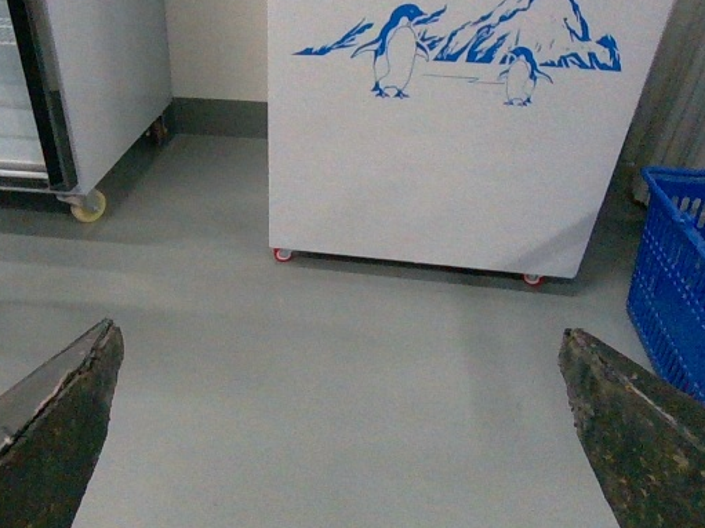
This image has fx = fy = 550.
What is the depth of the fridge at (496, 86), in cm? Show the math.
True size ≈ 50.4 cm
Edges: (269, 86), (642, 86)
Apparent size = 642 - 269 = 373 px
Distance = focal length × true size / apparent size = 550 × 50.4 / 373 = 74.3 cm
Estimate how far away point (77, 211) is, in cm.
107.1
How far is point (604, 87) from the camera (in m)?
0.728
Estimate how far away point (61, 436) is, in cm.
7.8
